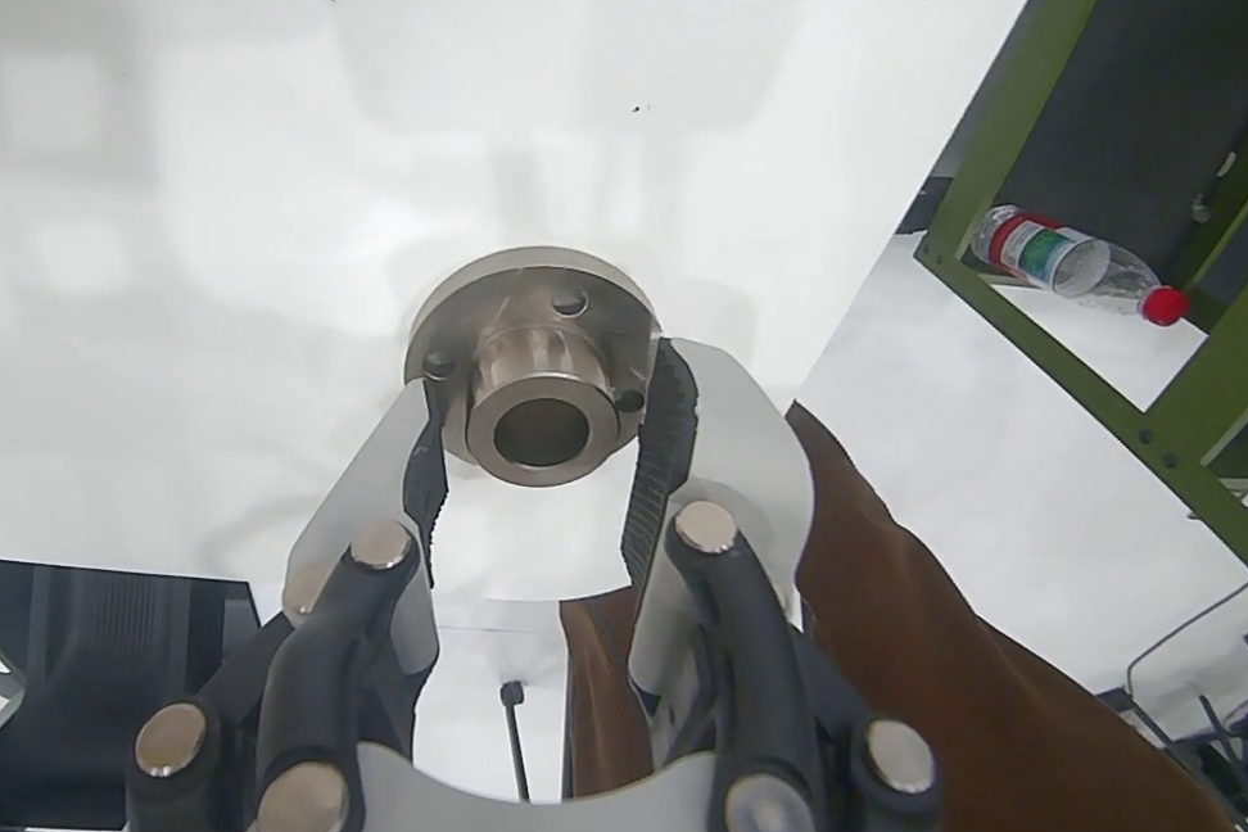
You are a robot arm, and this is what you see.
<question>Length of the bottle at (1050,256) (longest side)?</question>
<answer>216 mm</answer>
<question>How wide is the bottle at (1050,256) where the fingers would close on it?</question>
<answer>64 mm</answer>
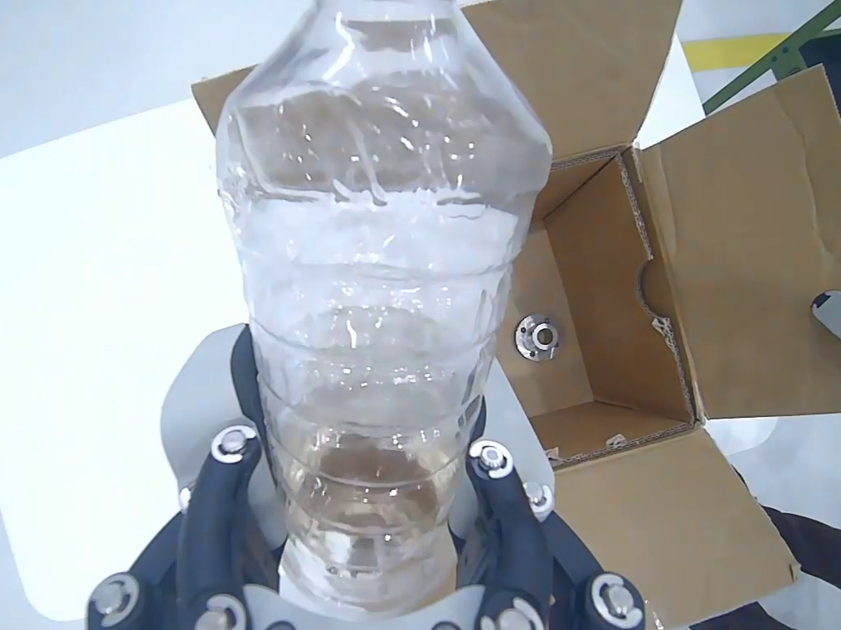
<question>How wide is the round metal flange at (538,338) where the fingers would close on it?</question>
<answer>58 mm</answer>
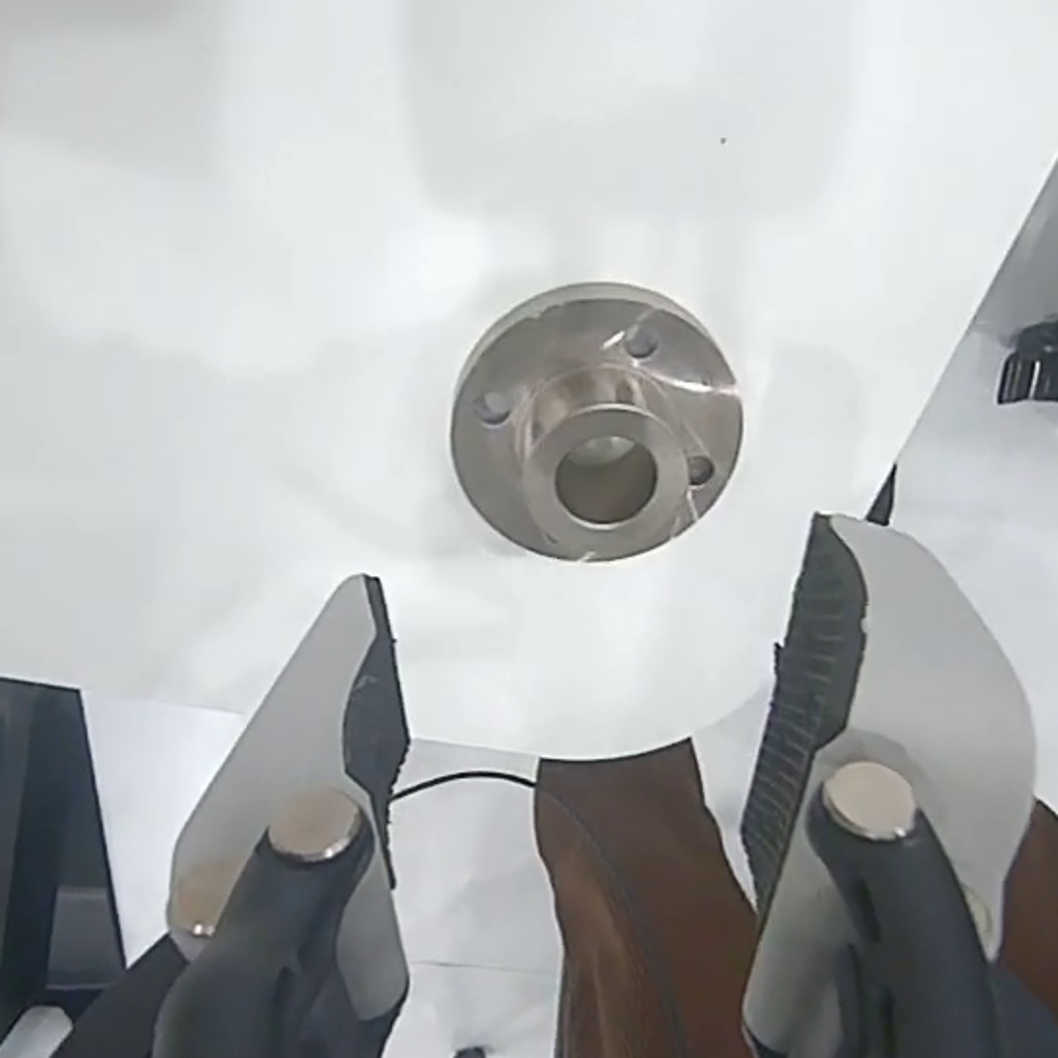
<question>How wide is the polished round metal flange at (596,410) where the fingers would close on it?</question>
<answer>54 mm</answer>
